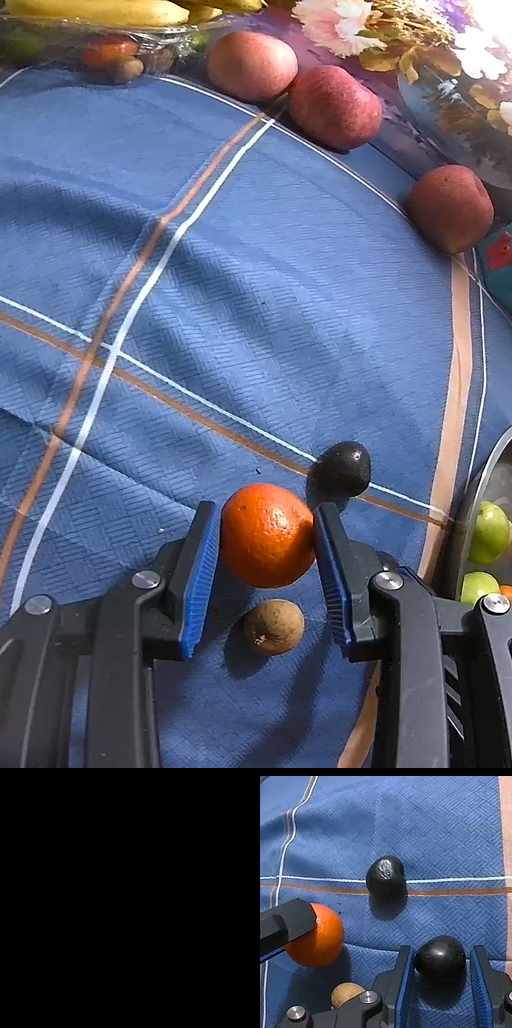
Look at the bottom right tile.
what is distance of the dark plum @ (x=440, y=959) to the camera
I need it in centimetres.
Somewhere near 11.6 centimetres.

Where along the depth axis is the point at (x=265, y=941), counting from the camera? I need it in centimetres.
10.0 centimetres, roughly.

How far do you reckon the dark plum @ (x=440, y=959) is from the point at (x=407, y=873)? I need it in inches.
Straight line: 2.4 inches.

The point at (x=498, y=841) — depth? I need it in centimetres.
12.8 centimetres from the camera.

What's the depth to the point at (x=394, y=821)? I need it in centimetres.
The depth is 16.6 centimetres.

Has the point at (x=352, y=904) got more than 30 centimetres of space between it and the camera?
No.

